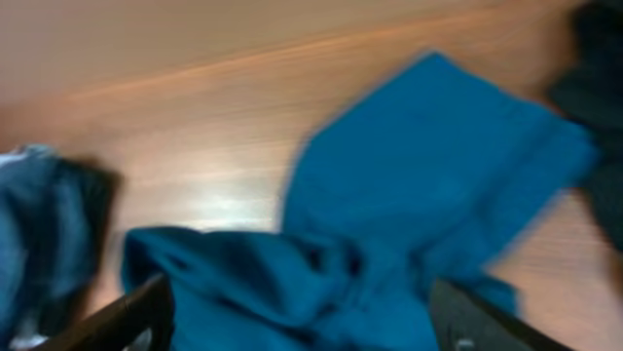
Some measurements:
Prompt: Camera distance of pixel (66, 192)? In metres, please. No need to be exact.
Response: 0.44 metres

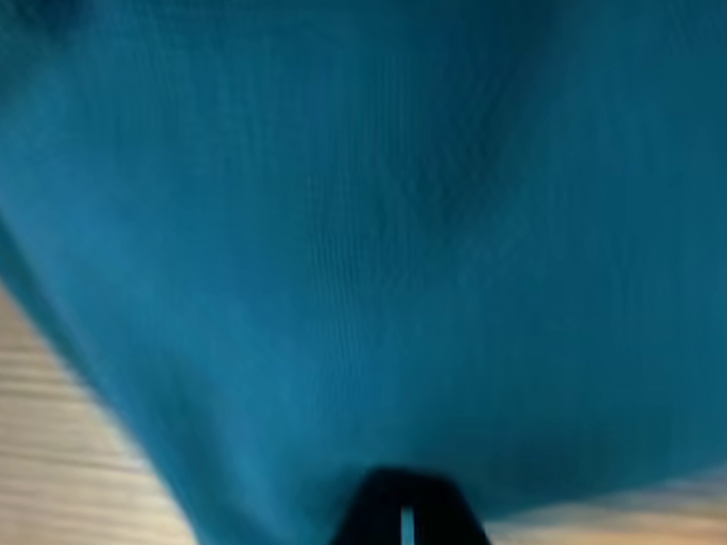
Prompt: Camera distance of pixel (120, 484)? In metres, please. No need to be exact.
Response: 0.17 metres

